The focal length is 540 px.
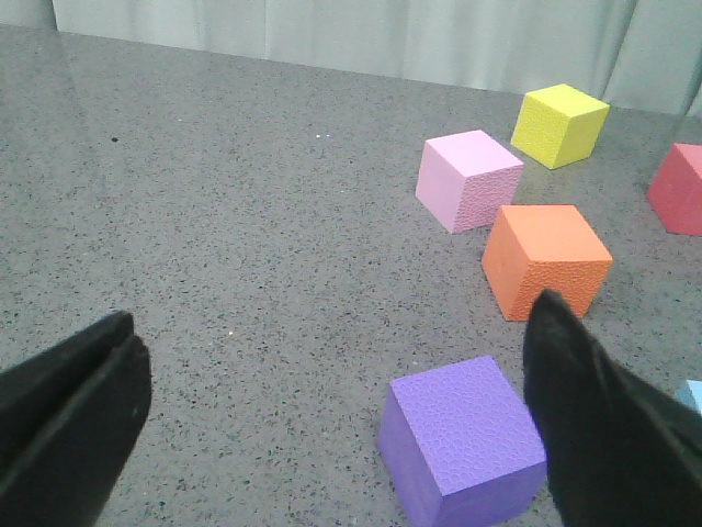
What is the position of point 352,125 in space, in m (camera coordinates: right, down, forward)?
(0.001, -0.127, 0.601)

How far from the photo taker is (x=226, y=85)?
2.153 ft

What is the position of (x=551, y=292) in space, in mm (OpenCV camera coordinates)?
(37, 10, 100)

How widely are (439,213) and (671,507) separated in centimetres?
41.2

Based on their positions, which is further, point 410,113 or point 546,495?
point 410,113

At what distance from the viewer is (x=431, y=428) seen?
0.833 feet

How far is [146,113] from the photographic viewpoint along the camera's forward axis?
0.585 metres

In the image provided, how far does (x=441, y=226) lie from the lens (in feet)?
1.545

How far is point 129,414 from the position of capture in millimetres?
92

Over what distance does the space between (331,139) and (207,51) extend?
27.8 cm

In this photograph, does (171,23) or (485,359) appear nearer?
(485,359)

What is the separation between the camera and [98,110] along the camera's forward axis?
1.908ft

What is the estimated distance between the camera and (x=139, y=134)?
0.550 meters

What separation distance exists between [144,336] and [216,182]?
18.3 cm

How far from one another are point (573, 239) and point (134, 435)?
1.113 ft

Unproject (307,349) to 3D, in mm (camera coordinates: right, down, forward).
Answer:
(-29, 73, 357)

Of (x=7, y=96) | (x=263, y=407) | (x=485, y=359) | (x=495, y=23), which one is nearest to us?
(x=485, y=359)

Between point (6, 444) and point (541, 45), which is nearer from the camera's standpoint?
point (6, 444)

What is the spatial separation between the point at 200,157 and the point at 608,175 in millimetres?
416

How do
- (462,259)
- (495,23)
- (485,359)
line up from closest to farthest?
(485,359), (462,259), (495,23)

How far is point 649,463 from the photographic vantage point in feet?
0.232

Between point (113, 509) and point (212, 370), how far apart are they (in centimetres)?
9.1

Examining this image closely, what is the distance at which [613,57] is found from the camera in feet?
2.189
